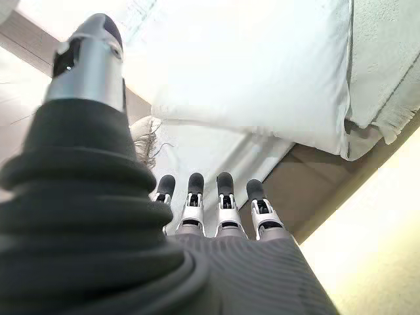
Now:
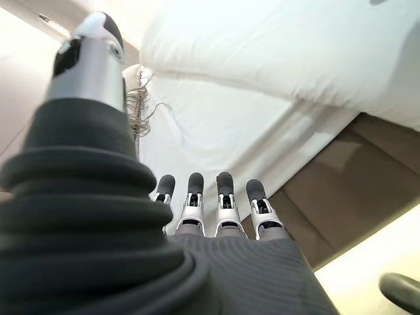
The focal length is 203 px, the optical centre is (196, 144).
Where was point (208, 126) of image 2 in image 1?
[200, 154]
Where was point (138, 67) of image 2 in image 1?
[150, 118]
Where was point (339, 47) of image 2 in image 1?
[275, 95]
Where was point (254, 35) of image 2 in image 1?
[228, 90]
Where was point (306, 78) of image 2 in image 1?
[259, 115]
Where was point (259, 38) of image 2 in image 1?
[231, 92]
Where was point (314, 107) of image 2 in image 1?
[270, 135]
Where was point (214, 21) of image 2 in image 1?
[203, 83]
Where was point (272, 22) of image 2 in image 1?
[238, 83]
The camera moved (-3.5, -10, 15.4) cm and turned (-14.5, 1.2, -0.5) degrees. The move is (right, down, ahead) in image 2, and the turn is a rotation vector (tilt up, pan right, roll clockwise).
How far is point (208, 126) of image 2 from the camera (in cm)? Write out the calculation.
In image 1: (200, 154)
Lens distortion: small
Without the rotation = (200, 154) rotated by (14.5, -1.2, 0.5) degrees = (196, 102)
Parallax in y = 102 - 126 = -24 px
Pixels from centre = 102 - 144 = -42 px
Depth = (focal length * move down - pixels from centre * move ahead) / parallax = (203 * (-10) - (-42) * 15.4) / (-24) = (-2030 - (-646.8)) / (-24) = -1383.2 / (-24) = 57.6 cm
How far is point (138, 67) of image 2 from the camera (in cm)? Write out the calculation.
In image 1: (150, 118)
Lens distortion: small
Without the rotation = (150, 118) rotated by (14.5, -1.2, 0.5) degrees = (143, 62)
Parallax in x = 143 - 138 = 5 px, too small to triangulate
Depth by eye: about 165.5 cm
